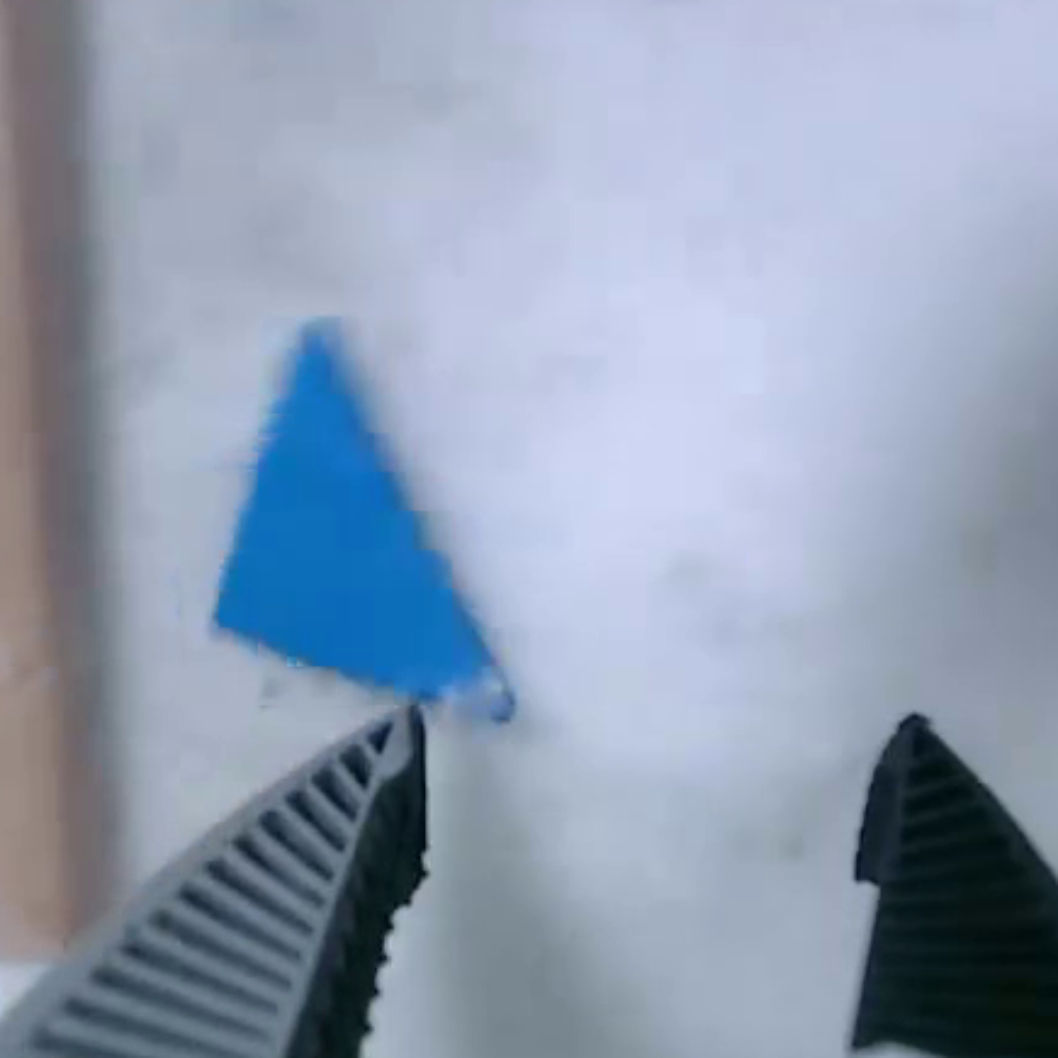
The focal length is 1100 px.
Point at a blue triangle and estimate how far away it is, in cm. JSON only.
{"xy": [334, 538], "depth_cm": 11.8}
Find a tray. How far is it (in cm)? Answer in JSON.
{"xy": [18, 453], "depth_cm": 11.9}
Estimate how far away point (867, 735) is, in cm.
11.8
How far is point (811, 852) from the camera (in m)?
0.121
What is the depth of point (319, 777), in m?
0.108
